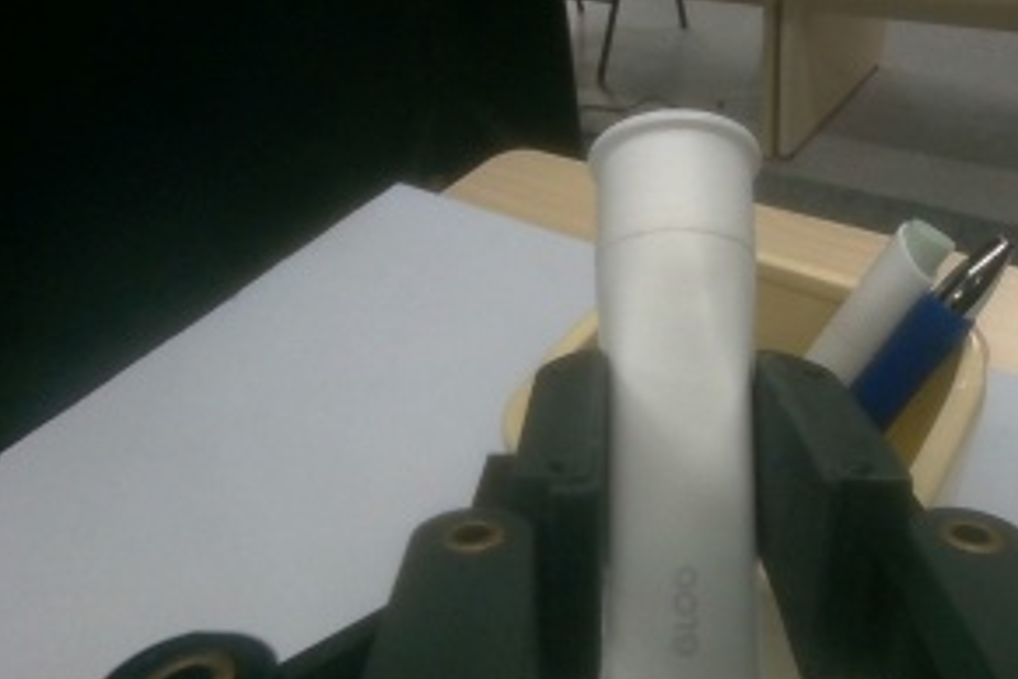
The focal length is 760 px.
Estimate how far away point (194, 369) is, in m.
0.362
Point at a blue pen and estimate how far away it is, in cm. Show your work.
Location: (935, 327)
Edges: (913, 306), (958, 346)
Apparent span = √((958 - 913)² + (346 - 306)²) = 60 px
Physical span ≈ 1.2 cm
Depth = focal length × physical span / apparent span = 760 × 1.2 / 60 = 15.2 cm
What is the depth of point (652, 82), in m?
2.051
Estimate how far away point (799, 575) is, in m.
0.077
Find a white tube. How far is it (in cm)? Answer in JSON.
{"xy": [676, 159], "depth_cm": 9.1}
